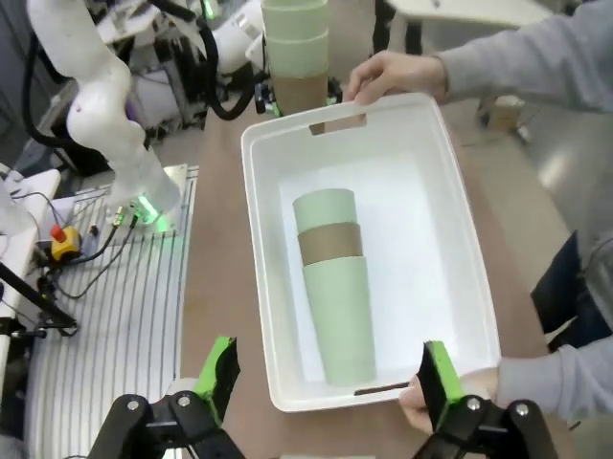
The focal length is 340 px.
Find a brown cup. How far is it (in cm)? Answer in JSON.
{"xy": [332, 241], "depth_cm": 36.9}
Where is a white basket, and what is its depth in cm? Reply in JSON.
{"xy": [397, 163], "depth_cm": 42.6}
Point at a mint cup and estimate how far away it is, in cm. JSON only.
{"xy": [337, 282], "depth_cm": 36.4}
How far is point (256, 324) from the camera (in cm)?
53.5
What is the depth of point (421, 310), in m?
0.39
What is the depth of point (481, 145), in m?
2.03
